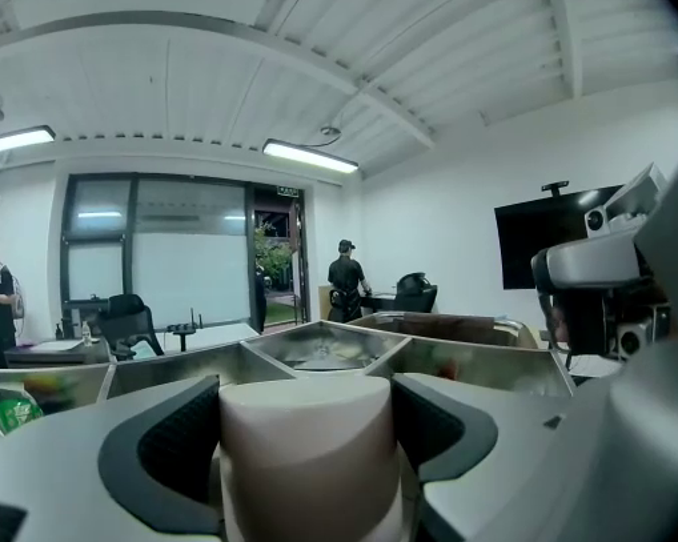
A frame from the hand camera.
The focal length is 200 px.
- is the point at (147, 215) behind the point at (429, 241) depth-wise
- no
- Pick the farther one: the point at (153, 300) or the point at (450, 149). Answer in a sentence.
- The point at (450, 149) lies farther out.
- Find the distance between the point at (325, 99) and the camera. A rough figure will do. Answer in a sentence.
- It's about 1.7 m away.
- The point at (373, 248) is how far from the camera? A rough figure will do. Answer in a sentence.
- The point at (373, 248) sits about 3.4 m away.
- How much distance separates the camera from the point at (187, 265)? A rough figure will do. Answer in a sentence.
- I'd estimate 2.1 m.
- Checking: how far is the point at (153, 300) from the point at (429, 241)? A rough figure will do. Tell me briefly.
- Just about 3.6 m.
